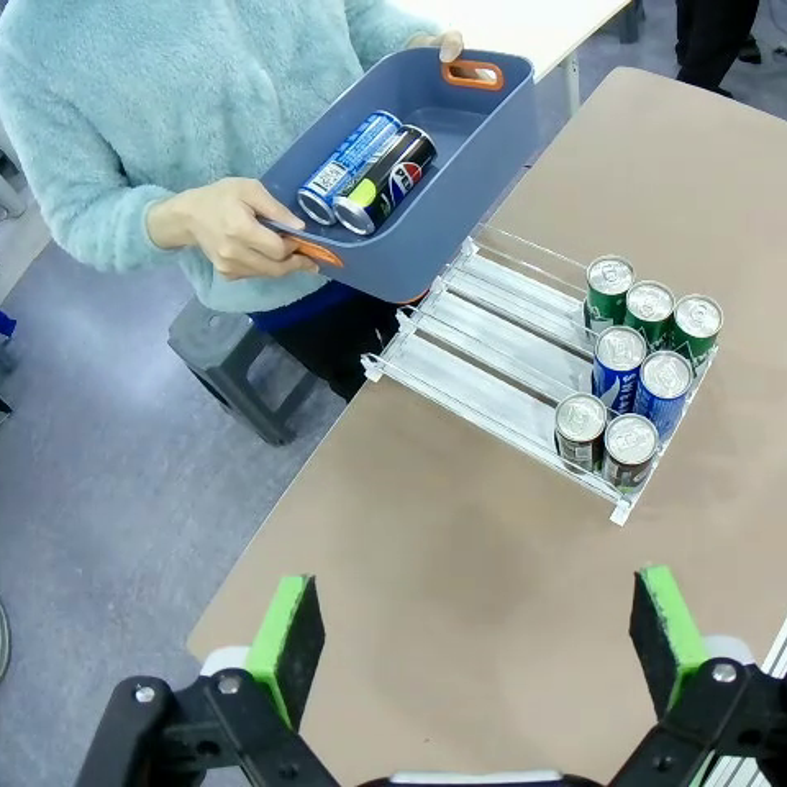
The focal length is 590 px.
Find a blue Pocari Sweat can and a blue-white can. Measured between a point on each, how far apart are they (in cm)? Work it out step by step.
Blue Pocari Sweat can: at (618, 348), depth ~ 57.4 cm
Blue-white can: at (666, 376), depth ~ 55.3 cm
Difference in the image plane ~ 5.1 cm
Depth difference = 57.4 - 55.3 = 2.1 cm
Straight-line distance = sqrt(difference in the image plane**2 + depth difference**2) = sqrt(5.1**2 + 2.1**2) = 5.5 cm
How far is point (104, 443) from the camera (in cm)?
189.5
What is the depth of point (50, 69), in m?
0.409
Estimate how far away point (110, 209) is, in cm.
51.2
